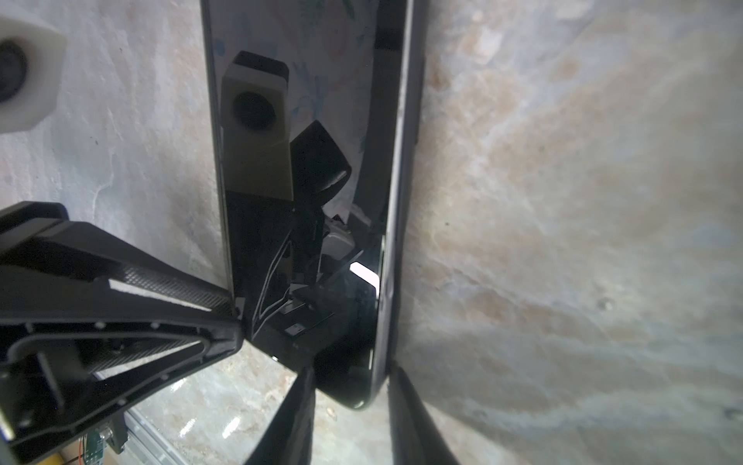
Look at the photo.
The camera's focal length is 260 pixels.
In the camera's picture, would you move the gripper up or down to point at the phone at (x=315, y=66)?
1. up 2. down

1

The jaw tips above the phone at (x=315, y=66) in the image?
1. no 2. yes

1

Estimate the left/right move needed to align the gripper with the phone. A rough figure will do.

1 cm left

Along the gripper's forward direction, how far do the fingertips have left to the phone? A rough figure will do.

3 cm

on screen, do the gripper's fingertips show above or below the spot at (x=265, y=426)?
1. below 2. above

2

